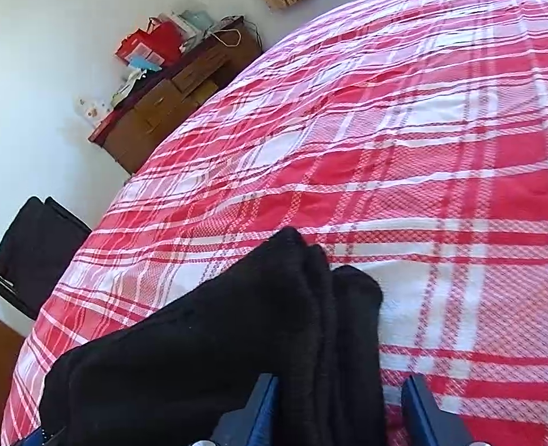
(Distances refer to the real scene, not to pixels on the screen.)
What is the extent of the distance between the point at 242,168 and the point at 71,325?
28.5 cm

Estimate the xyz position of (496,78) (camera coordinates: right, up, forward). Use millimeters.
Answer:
(163, 124, 216)

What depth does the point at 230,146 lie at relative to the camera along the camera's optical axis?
0.442m

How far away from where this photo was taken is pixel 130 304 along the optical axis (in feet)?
1.003

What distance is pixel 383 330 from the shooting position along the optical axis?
5.28 inches

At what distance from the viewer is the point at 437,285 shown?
13.2 centimetres

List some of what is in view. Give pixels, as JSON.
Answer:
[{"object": "pants", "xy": [326, 354]}]

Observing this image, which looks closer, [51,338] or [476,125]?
[476,125]

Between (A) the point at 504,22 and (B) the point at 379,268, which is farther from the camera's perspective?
(A) the point at 504,22

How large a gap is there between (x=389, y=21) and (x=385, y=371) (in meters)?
0.607

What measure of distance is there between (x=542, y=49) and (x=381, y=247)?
24.9 cm

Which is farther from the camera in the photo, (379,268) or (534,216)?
(379,268)

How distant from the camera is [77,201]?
6.448 feet

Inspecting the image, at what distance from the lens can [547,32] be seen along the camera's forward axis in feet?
0.749

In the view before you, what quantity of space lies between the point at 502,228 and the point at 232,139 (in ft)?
1.242

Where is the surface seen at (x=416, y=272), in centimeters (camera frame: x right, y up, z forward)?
(6.3, -2.1, 14.4)

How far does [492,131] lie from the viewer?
17.7cm

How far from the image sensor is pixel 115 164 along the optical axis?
7.053 feet
